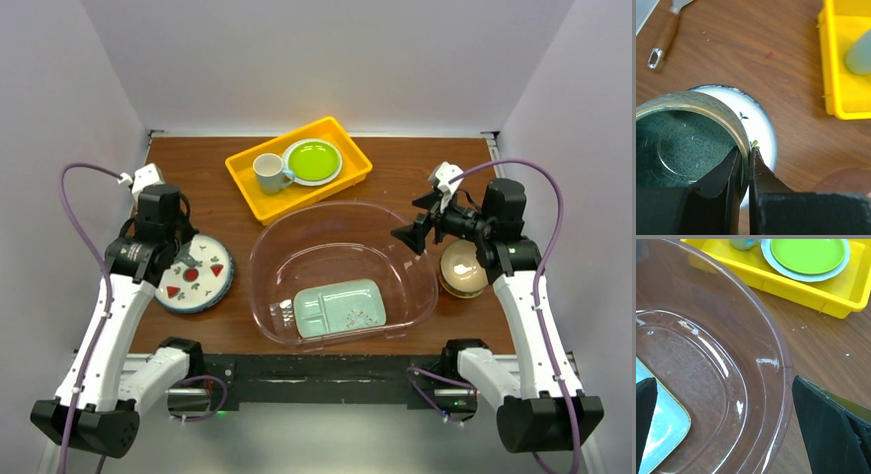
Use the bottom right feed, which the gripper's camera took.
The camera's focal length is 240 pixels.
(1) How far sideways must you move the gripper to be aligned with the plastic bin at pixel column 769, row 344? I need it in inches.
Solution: Roughly 2.1 in right for the plastic bin at pixel column 769, row 344.
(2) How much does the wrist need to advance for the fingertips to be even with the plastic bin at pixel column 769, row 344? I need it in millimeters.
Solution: 111 mm or so.
